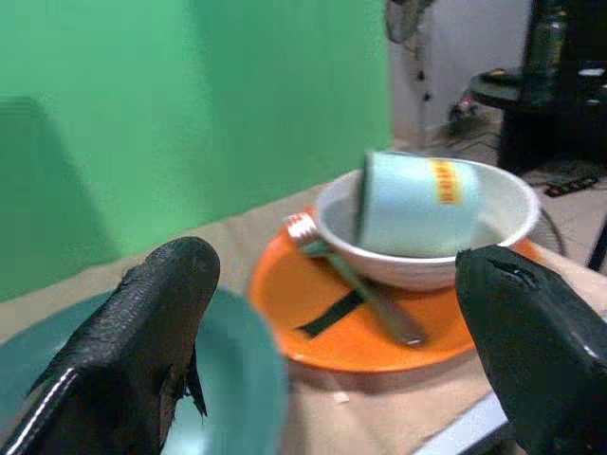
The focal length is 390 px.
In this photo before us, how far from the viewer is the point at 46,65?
33.5 centimetres

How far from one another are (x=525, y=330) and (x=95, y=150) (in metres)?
0.404

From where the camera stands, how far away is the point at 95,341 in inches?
2.34

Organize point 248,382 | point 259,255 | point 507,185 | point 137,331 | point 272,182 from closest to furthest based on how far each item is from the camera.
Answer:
point 137,331, point 248,382, point 507,185, point 259,255, point 272,182

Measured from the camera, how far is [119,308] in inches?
2.58

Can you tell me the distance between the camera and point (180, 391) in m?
0.078

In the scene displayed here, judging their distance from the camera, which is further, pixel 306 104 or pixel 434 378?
pixel 306 104

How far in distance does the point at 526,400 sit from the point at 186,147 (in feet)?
1.307

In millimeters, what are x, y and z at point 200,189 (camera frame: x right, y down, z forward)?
(-120, -43, 437)

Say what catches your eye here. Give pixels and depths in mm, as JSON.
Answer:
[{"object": "spoon", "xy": [372, 297], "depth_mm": 292}]

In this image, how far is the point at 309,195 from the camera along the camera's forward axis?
490mm

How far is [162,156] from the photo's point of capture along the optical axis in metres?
0.406

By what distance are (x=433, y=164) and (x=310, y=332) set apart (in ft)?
0.495

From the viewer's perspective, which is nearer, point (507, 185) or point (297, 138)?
point (507, 185)

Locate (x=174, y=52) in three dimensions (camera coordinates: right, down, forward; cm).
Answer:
(-12.9, -16.9, 37.4)

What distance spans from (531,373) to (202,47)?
0.400 m

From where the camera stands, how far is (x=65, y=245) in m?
0.397

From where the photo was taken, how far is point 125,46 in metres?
0.355
